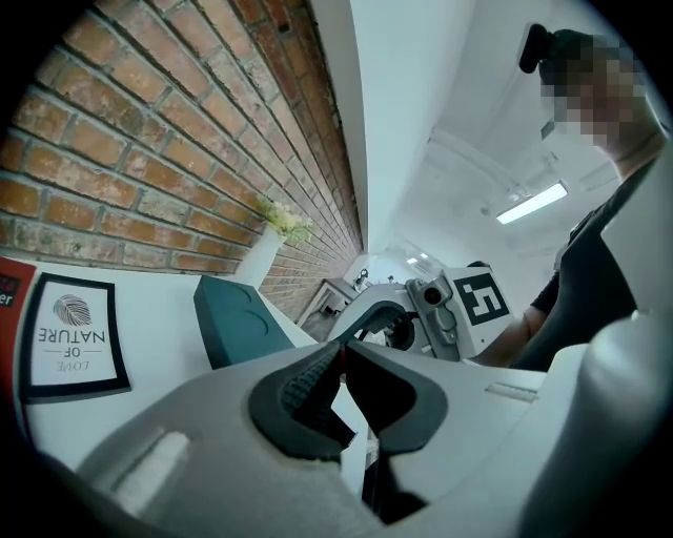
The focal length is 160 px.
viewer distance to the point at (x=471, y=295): 13 cm
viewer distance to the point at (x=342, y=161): 69 cm
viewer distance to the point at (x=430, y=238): 300 cm
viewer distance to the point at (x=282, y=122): 33 cm
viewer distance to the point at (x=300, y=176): 53 cm
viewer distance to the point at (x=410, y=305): 16 cm
